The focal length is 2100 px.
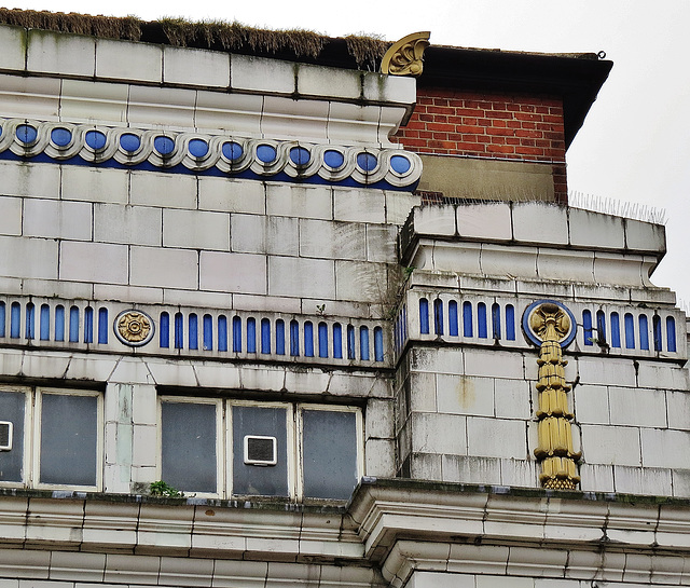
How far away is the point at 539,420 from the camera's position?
730 inches

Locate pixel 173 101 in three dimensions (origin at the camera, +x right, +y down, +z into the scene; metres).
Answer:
(-1.64, -1.83, 20.08)

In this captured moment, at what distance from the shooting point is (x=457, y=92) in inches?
866

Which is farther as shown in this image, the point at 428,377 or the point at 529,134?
the point at 529,134

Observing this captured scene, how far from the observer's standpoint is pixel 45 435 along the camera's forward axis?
18438 mm

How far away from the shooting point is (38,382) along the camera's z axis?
18.5 metres

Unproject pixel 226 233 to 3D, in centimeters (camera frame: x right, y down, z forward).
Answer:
(-110, -56, 1958)

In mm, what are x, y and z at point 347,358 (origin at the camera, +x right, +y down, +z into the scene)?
(25, 589, 19156)

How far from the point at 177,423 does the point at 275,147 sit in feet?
9.88

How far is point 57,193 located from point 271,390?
2745 millimetres

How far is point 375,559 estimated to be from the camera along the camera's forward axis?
17875 millimetres

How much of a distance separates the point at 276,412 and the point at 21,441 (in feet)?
7.54

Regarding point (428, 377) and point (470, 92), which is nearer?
point (428, 377)

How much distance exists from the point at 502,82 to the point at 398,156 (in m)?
2.22

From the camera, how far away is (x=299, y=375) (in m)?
19.0

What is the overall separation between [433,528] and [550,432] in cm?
171

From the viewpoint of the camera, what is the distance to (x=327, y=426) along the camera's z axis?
1900 cm

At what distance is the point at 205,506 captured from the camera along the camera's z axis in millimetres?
17672

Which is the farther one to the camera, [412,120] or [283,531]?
[412,120]

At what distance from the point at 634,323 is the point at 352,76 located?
3746mm

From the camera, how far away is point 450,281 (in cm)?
1902
